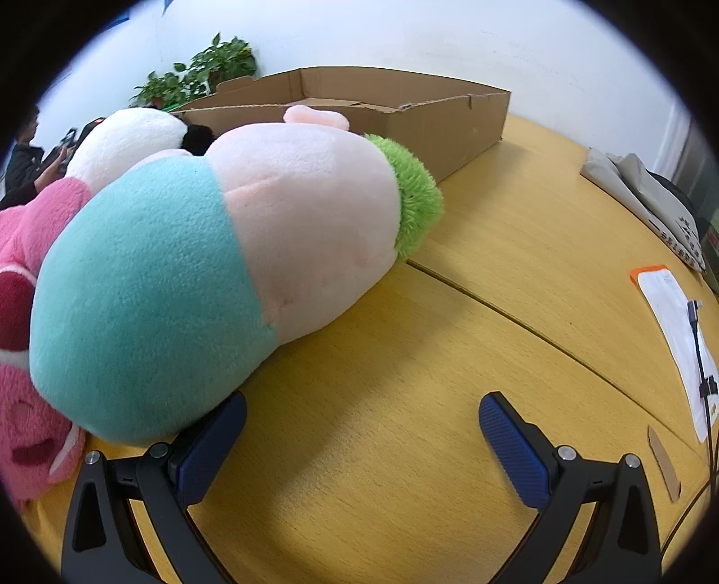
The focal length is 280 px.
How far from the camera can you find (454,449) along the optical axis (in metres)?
0.10

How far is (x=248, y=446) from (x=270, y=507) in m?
0.03

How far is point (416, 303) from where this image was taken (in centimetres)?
14.6

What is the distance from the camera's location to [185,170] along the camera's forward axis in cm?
6.3

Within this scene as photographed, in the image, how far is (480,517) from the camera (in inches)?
3.24

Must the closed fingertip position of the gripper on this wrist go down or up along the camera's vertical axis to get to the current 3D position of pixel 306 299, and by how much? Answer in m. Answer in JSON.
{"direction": "up", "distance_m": 0.040}

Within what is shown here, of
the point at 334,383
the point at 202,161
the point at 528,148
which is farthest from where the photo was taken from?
the point at 528,148

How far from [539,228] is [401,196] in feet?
0.56

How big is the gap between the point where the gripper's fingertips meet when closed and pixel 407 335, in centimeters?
3.3

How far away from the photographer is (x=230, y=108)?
0.531 ft

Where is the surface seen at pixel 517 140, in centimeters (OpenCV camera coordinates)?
(27.5, -30.0, 36.0)

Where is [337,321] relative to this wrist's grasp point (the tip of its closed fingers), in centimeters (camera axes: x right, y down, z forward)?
(-1.3, -3.1, 1.0)

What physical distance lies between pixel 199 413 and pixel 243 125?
8.38 inches

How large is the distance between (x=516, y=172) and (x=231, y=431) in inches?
14.22

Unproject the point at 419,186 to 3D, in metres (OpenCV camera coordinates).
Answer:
(0.023, -0.050, 0.101)

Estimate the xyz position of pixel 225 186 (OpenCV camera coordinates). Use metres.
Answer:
(-0.039, -0.036, 0.067)

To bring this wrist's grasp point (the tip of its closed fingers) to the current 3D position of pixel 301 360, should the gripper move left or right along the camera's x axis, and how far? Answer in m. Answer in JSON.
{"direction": "left", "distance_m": 0.029}

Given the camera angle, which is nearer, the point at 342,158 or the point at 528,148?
the point at 342,158

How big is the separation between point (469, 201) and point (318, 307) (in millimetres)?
183

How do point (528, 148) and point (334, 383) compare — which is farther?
point (528, 148)

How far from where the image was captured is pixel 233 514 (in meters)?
0.08

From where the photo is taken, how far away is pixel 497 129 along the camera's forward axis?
0.944ft

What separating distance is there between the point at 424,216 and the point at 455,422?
8.8 cm

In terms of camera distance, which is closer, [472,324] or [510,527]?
[510,527]

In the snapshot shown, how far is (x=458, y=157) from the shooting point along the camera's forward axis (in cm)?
22.7

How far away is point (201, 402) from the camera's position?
0.07 metres

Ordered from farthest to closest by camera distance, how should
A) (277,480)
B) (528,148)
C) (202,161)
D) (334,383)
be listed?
(528,148) > (334,383) > (277,480) > (202,161)
